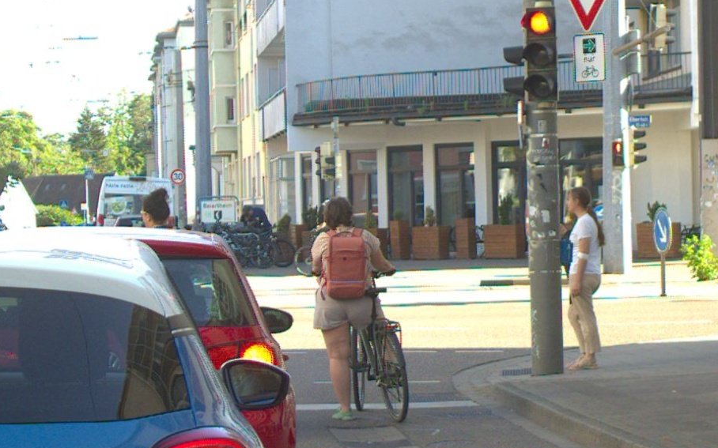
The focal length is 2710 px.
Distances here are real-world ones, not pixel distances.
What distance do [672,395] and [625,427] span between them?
8.05 feet

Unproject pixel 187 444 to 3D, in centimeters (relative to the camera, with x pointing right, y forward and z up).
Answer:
(-37, 582, -47)

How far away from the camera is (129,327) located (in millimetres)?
5843

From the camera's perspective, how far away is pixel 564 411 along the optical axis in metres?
19.6

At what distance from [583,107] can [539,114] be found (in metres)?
4.33

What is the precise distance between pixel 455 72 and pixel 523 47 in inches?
78.6

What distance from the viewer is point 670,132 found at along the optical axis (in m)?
67.8

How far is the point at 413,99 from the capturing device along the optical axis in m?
73.9

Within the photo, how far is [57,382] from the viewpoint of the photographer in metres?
5.63

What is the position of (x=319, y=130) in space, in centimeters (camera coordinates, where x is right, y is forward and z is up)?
(-110, 7411, 253)

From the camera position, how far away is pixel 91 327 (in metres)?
5.87

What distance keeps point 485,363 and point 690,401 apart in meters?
7.41

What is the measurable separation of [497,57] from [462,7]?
1.66m

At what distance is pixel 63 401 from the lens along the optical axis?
18.9 feet

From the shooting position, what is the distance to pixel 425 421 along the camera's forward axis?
66.5 feet

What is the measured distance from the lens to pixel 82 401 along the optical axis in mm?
5845

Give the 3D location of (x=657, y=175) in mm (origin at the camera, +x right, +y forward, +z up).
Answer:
(7463, 67889, 1218)
